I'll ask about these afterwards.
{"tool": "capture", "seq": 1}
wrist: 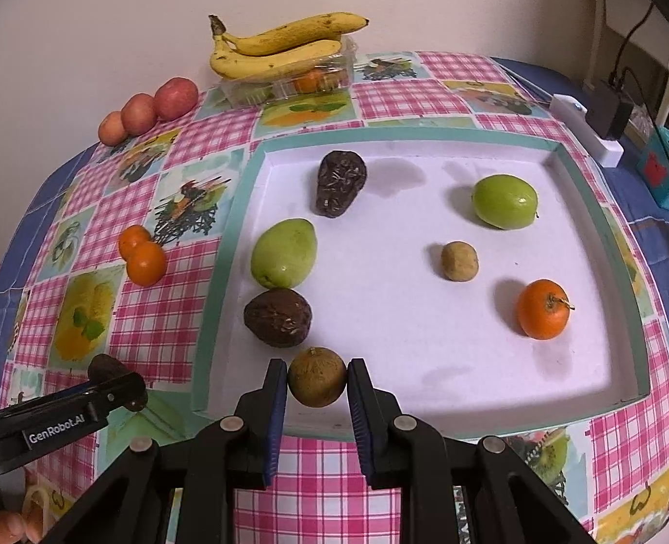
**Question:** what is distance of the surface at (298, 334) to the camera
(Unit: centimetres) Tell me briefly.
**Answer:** That's 16.0 centimeters.

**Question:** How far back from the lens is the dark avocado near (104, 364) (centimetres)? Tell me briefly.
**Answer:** The depth is 15.9 centimeters.

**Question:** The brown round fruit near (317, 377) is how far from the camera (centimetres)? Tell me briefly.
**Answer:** Approximately 10.9 centimeters.

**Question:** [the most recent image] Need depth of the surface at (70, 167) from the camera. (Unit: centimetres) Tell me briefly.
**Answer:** 45.4 centimeters, roughly.

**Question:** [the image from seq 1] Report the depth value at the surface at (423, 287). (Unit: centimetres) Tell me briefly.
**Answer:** Estimated at 18.4 centimeters.

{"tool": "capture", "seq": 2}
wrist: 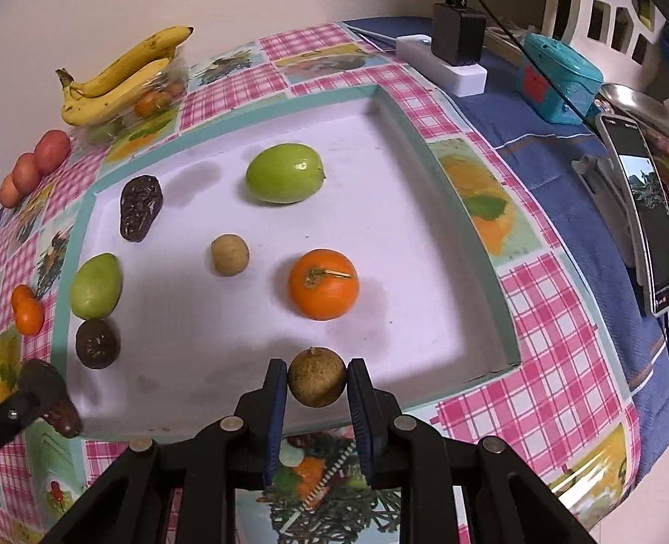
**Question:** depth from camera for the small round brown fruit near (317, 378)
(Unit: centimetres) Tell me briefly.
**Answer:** Depth: 10.9 centimeters.

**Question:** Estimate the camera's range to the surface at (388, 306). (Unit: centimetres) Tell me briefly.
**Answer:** Estimated at 15.9 centimeters.

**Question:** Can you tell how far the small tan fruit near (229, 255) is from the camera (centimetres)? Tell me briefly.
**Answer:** About 16.2 centimeters.

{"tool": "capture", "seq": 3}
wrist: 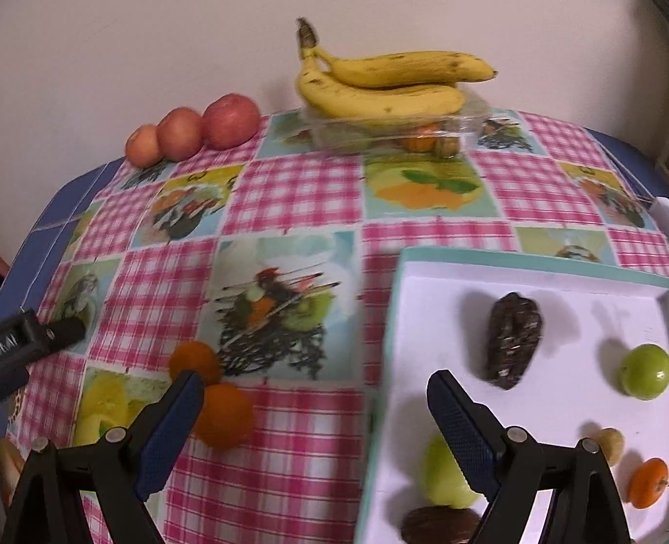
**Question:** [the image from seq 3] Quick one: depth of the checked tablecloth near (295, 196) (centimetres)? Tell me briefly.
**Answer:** The depth is 26.0 centimeters.

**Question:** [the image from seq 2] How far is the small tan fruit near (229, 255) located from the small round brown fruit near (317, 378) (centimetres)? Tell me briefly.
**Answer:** Looks like 9.1 centimeters.

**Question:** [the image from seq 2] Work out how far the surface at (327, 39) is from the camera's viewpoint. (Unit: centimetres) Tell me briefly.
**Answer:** About 33.6 centimeters.

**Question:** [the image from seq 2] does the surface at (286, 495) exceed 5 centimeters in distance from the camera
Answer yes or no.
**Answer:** Yes

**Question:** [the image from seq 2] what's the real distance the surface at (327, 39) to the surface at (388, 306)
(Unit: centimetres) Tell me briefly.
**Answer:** It comes to 39.9 centimeters.

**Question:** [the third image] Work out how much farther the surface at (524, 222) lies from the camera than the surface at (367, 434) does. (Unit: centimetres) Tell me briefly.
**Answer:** By about 6.1 centimeters.

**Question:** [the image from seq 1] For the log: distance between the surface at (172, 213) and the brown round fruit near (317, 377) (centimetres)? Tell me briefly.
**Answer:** Straight line: 24.7 centimeters.

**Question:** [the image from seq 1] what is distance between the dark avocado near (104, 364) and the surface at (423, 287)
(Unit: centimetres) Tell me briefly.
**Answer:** 23.0 centimeters or so.

